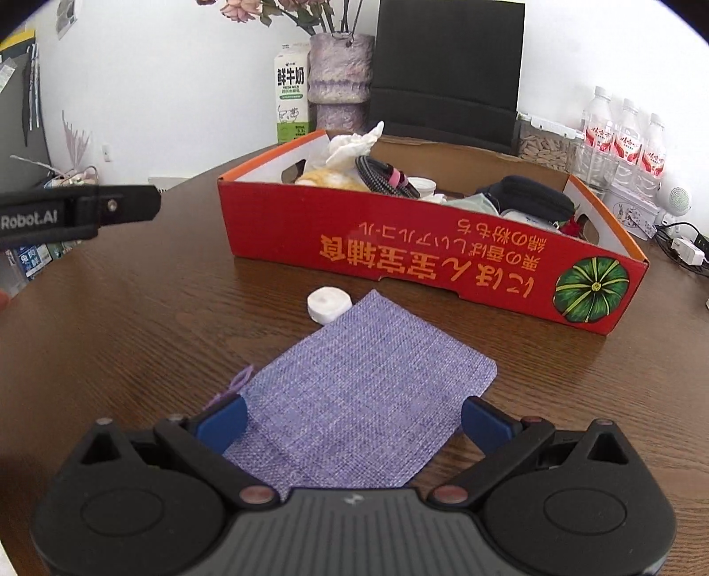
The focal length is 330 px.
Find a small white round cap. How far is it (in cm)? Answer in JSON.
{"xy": [329, 304], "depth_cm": 20.9}
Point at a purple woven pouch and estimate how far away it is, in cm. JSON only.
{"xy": [354, 390], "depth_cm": 16.5}
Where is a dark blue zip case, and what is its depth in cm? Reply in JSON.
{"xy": [530, 200], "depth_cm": 23.2}
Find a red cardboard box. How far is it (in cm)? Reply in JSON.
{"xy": [425, 262], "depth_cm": 21.8}
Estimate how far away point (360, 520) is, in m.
0.05
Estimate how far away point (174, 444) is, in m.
0.07
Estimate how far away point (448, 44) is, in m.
0.38
